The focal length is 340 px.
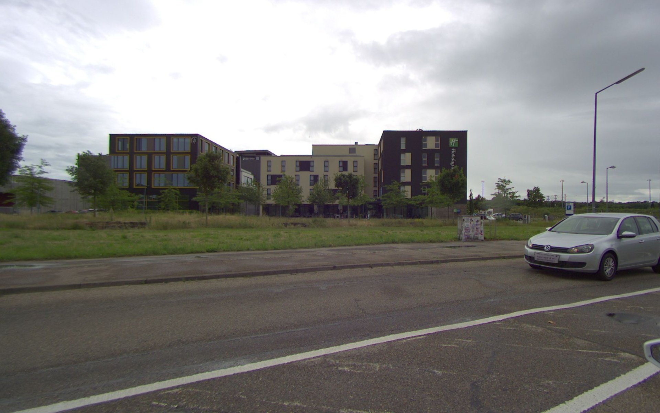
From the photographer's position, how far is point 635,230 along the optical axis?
8.08 metres

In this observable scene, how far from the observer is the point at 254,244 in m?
11.4

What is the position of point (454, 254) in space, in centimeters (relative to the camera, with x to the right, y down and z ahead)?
(357, 126, 991)

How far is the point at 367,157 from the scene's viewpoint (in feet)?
254

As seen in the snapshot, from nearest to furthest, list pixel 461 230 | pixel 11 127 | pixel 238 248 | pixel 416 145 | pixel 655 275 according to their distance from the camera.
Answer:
1. pixel 655 275
2. pixel 238 248
3. pixel 461 230
4. pixel 11 127
5. pixel 416 145

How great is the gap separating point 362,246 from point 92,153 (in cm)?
3340

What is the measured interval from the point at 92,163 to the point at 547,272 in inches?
1511

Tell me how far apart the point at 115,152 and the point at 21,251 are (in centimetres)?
6973

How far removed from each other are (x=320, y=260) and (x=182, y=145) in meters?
66.7

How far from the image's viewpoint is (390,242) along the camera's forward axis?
41.6ft

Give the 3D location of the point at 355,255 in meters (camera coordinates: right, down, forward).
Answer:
(0.62, 1.19, 9.12)

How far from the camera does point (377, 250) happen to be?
10219mm

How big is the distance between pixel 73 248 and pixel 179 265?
4.39m

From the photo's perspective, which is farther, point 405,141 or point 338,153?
point 338,153

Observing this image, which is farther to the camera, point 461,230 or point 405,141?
point 405,141

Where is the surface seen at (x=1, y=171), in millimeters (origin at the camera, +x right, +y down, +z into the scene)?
(-18876, -2066, 19272)

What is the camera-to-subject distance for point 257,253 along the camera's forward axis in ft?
30.4

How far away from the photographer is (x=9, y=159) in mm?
19908

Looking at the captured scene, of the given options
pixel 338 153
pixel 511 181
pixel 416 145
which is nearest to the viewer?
pixel 511 181

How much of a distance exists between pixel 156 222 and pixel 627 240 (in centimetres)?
2338

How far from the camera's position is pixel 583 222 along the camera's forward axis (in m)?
9.53

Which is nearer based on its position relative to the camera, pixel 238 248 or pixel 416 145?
pixel 238 248

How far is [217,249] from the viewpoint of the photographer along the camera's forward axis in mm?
10305
